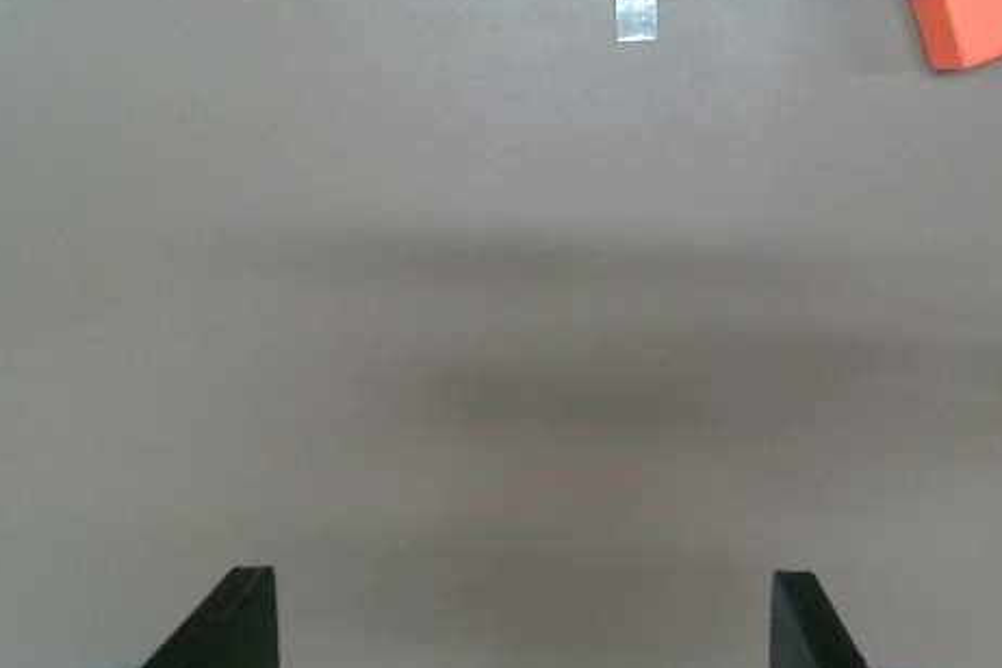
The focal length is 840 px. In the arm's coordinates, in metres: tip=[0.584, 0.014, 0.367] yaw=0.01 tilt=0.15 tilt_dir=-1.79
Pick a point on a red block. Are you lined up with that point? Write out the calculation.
Red block: pixel (979, 14)
Where the gripper would land: (582, 234)
Offset right in the picture: about 0.218 m
Offset up in the picture: about 0.127 m
Picture right, in the arm's axes = (cos(yaw), sin(yaw)) = (cos(0.01), sin(0.01)) = (1.000, 0.010)
Picture up, in the arm's axes = (-sin(yaw), cos(yaw)) = (-0.010, 1.000)
Move = offset right * picture right + offset up * picture up = 0.218 * (1.000, 0.010) + 0.127 * (-0.010, 1.000) = (0.217, 0.129) m
Target = tip + move = (0.584, 0.014) + (0.217, 0.129) = (0.801, 0.143) m
Length of the move = sqrt(0.217^2 + 0.129^2) = 0.252 m
Lined up (within 0.02 m)? 0.252 >= 0.02, so no
